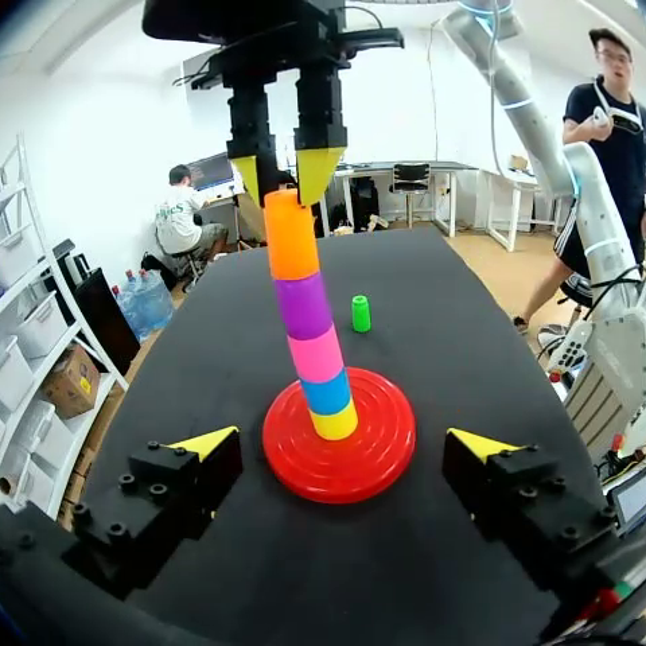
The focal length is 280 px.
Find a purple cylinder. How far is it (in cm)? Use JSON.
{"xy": [303, 302], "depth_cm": 18.9}
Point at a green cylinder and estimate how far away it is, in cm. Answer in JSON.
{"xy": [360, 302], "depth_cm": 42.3}
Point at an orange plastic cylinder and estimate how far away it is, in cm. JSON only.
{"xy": [294, 261], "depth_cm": 17.2}
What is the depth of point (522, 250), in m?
2.283
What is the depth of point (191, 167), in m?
2.518
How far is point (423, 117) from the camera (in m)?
2.412
